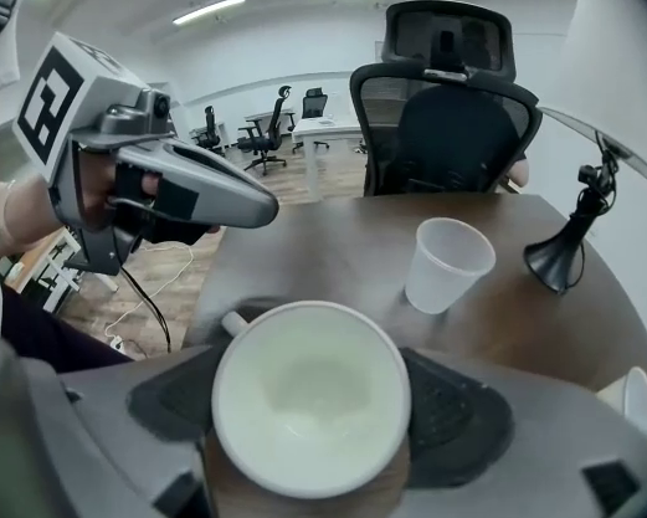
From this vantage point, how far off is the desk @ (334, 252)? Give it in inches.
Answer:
~10 in.
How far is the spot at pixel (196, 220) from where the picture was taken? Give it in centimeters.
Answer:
~10 cm.
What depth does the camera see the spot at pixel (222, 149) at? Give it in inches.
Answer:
~136 in.
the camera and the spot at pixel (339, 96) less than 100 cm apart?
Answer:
No.
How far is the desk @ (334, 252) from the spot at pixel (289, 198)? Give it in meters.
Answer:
~1.85 m.
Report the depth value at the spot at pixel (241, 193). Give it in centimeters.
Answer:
~10 cm.
